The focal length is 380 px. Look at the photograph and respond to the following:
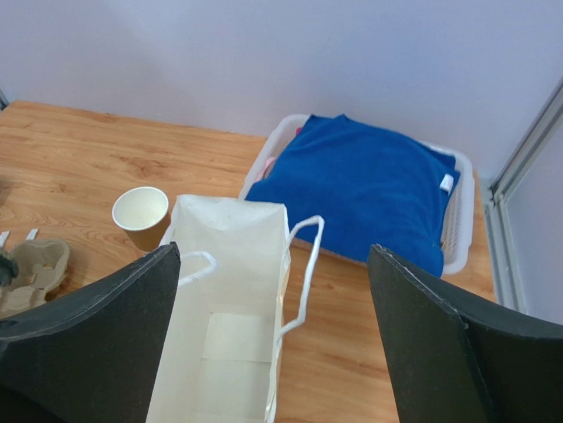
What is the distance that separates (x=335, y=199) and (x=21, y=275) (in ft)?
1.682

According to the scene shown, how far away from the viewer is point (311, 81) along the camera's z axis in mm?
712

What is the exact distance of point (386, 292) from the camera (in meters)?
0.125

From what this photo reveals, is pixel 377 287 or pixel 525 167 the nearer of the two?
pixel 377 287

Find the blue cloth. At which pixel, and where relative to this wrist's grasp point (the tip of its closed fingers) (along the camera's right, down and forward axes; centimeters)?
(361, 185), offset (12.7, -5.7, 43.6)

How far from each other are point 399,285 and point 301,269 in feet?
1.742

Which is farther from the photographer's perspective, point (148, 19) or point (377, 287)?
point (148, 19)

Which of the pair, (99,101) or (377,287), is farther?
(99,101)

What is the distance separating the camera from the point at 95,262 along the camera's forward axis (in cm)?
63.8

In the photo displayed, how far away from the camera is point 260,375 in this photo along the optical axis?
1.739 ft

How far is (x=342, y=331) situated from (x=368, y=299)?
7.0 centimetres

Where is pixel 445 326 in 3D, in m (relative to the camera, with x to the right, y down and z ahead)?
(0.035, 0.025, 0.082)

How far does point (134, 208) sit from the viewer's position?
598 millimetres

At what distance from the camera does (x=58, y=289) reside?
1.962ft

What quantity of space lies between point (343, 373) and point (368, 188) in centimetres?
27.1

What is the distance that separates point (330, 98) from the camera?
730 millimetres

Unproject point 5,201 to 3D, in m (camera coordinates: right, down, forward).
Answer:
(-0.537, -0.019, 0.719)

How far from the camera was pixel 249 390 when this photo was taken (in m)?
0.516
